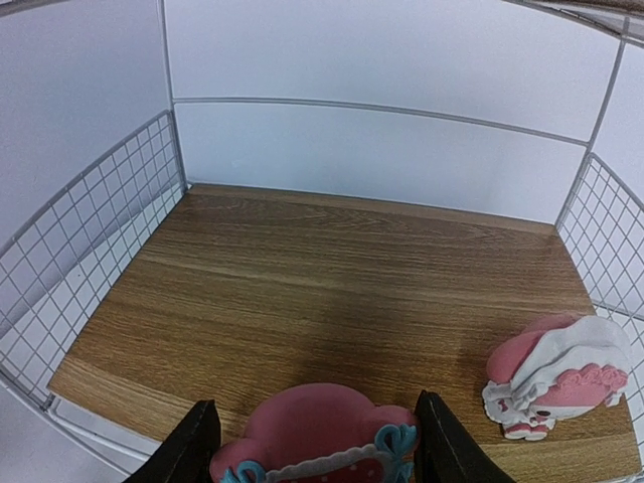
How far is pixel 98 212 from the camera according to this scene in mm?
162

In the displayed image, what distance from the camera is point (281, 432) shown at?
2.87 inches

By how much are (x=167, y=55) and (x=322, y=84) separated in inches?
4.29

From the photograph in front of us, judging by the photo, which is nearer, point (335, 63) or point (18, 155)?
point (18, 155)

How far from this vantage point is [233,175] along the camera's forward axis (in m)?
0.255

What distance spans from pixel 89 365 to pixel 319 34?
0.718 feet

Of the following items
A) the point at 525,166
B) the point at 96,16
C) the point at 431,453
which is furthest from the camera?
the point at 525,166

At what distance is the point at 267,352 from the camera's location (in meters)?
0.150

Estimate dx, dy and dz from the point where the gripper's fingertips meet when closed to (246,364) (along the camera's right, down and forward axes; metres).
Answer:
(-0.030, 0.002, 0.051)

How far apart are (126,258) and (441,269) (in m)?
0.190

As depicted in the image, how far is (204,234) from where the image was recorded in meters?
0.214

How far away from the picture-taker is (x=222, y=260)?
0.643ft

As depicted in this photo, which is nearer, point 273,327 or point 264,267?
point 273,327

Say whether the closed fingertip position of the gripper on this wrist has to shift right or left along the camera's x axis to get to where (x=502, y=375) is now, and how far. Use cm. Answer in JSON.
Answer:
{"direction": "right", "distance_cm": 6.3}

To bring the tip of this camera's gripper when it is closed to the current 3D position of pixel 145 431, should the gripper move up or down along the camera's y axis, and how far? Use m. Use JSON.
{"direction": "down", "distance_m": 0.026}

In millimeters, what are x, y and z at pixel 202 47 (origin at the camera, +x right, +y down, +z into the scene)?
(-73, -126, 193)

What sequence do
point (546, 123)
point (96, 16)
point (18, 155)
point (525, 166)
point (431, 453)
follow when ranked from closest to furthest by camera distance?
point (431, 453)
point (18, 155)
point (96, 16)
point (546, 123)
point (525, 166)

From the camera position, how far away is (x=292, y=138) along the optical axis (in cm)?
22.7

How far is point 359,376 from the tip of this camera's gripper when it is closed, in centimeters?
5.2

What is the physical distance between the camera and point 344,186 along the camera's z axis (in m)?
0.244

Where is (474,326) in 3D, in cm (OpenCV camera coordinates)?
(8.1, 4.3, 15.9)

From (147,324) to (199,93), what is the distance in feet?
0.507

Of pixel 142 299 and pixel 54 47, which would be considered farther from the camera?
pixel 142 299

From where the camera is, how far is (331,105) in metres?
0.207

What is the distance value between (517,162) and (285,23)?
0.175 m

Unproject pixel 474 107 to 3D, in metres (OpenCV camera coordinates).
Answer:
(0.099, -0.084, 0.189)

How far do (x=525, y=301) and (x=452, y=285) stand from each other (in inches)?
1.81
